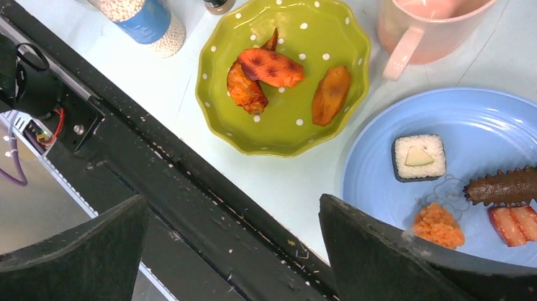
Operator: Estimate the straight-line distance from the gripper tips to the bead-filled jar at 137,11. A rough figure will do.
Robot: About 28 centimeters.
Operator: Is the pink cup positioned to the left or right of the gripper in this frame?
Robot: Right.
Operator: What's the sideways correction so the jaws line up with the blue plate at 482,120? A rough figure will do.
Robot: Right by 23 centimeters.
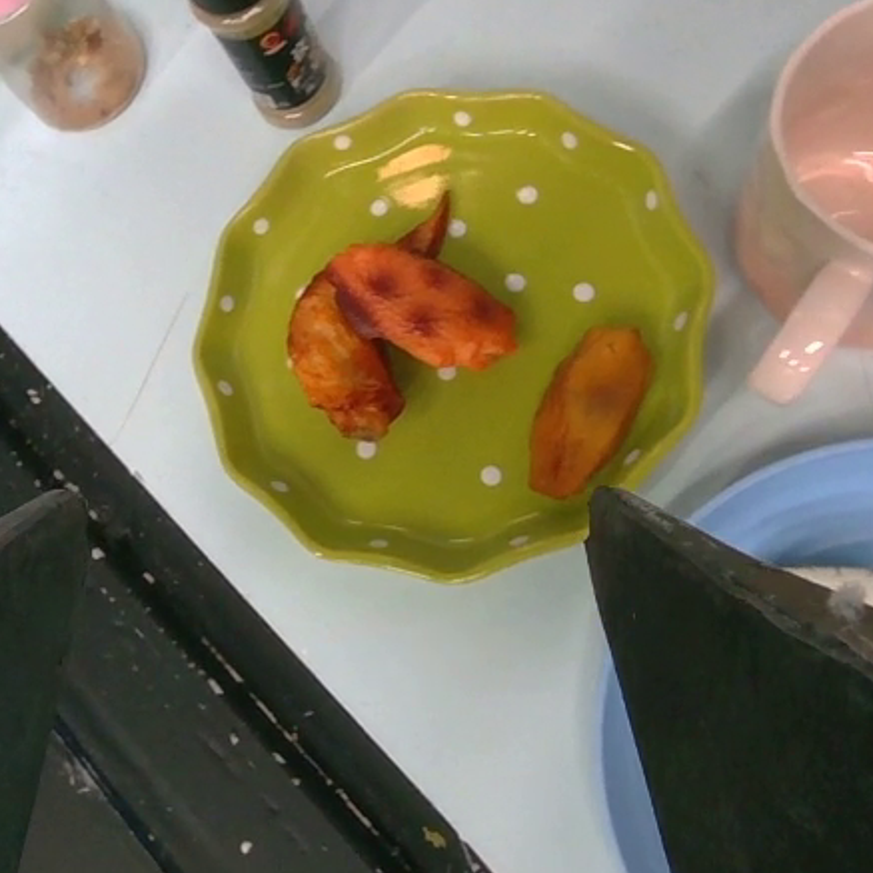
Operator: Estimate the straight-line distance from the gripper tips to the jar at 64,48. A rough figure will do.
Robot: About 31 centimeters.
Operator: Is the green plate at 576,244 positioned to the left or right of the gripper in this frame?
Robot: Right.
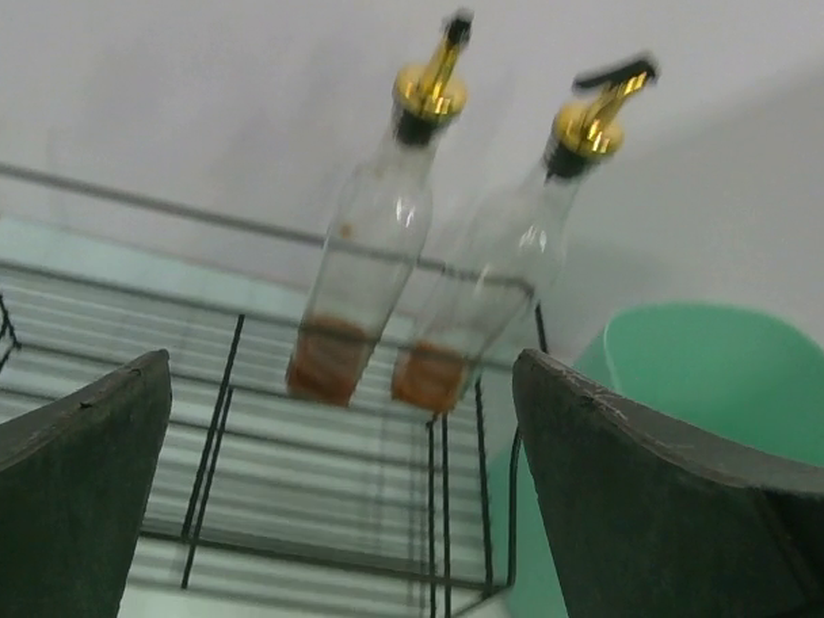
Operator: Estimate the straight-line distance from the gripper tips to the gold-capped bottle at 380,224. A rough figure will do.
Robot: About 18 centimeters.
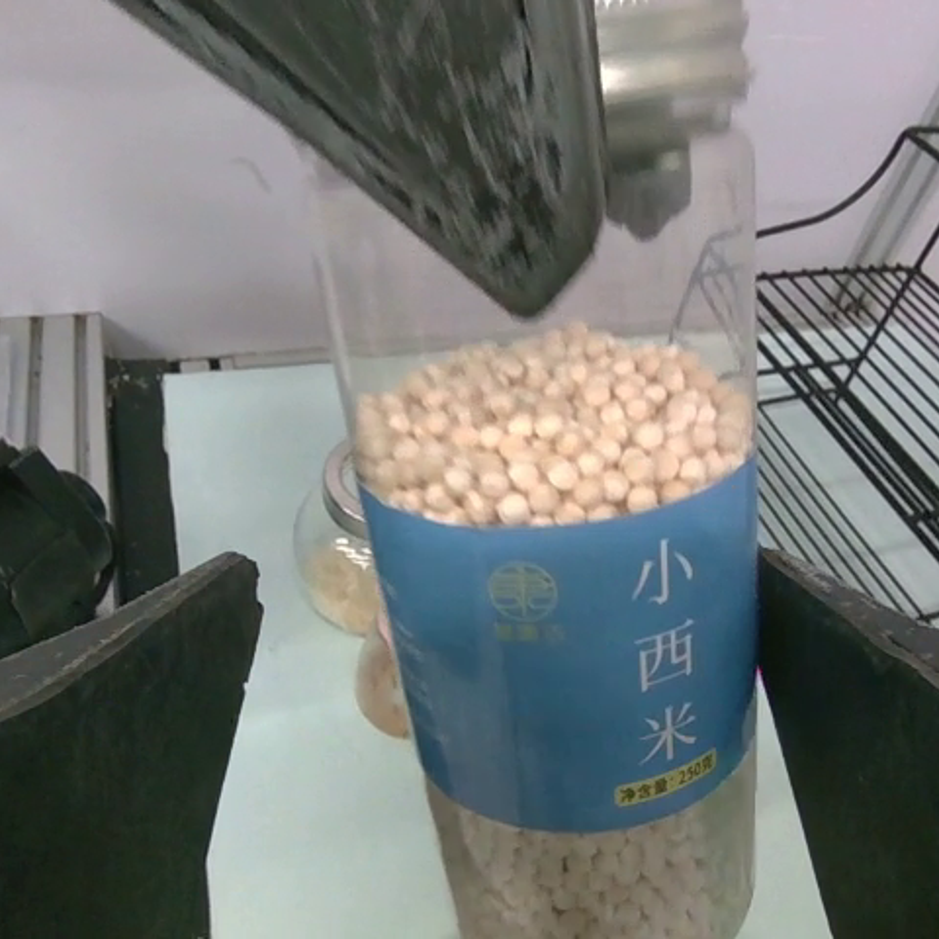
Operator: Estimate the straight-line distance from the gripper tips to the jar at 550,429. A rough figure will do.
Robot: About 6 centimeters.
